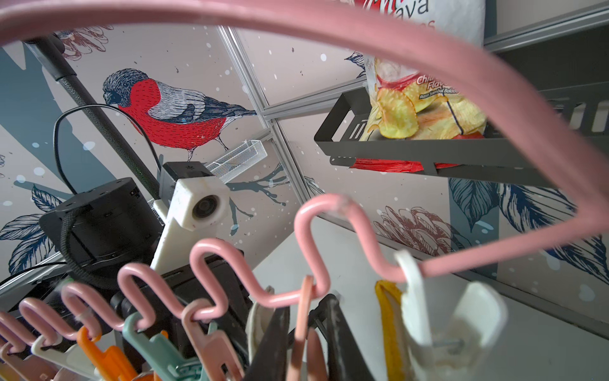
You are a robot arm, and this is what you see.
**Pixel (439, 180) is how far from the camera?
(A) 948 millimetres
(B) 460 millimetres
(C) 4029 millimetres
(D) 1954 millimetres**
(B) 460 millimetres

**camera to pixel (153, 246) longer than camera to pixel (291, 361)?
(A) No
(B) Yes**
(B) Yes

**Need depth of the pink peg at (301, 326) from the camera.
(A) 16 millimetres
(B) 78 millimetres
(C) 36 millimetres
(D) 170 millimetres**
(B) 78 millimetres

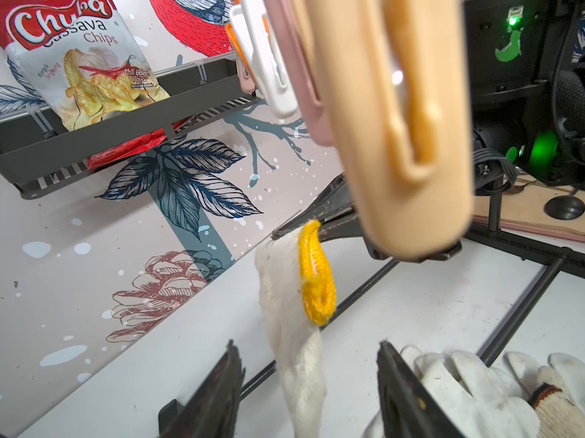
**Pixel (112, 72) is how far from the camera?
(A) 373 millimetres
(B) 3356 millimetres
(C) 1614 millimetres
(D) 776 millimetres**
(A) 373 millimetres

**camera to pixel (38, 294) longer than camera to pixel (143, 102)?
(A) Yes
(B) No**
(A) Yes

**Need depth of pixel (487, 358) from the camera.
(A) 281 millimetres
(B) 154 millimetres**
(A) 281 millimetres

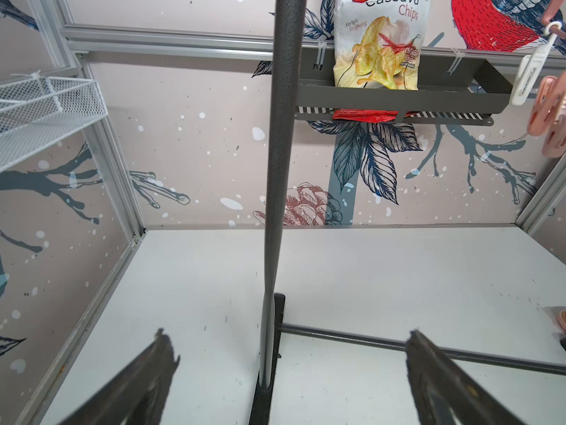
**Pixel (398, 202) is how far from the camera?
(A) 1391 millimetres
(B) 381 millimetres
(C) 199 millimetres
(D) 728 millimetres**
(D) 728 millimetres

**camera to pixel (159, 402) longer than camera to the rack post at (282, 147)?
(A) Yes
(B) No**
(B) No

**Need depth of pixel (147, 270) from the camera.
(A) 981 millimetres
(B) 554 millimetres**
(B) 554 millimetres

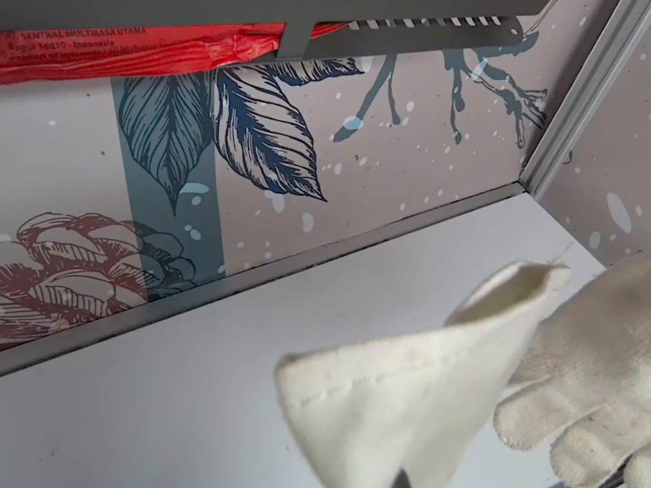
**Pixel (324, 293) is how far from the camera?
(A) 545 millimetres
(B) 135 millimetres
(C) 272 millimetres**
(A) 545 millimetres

**camera to pixel (504, 132) longer than camera to pixel (45, 299)?
(A) Yes
(B) No**
(A) Yes

**Need depth of pixel (190, 269) from the camera.
(A) 299 millimetres
(B) 167 millimetres
(C) 536 millimetres**
(C) 536 millimetres

